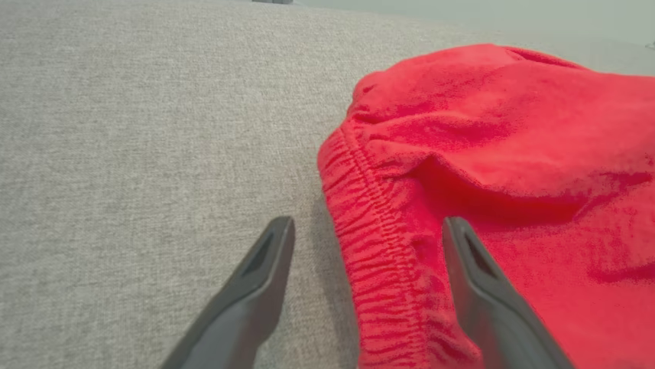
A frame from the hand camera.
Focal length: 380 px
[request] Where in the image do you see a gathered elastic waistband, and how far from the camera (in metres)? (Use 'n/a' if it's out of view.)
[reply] x=380, y=250, 0.11 m
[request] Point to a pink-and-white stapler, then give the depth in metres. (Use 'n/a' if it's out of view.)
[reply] n/a
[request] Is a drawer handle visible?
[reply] no
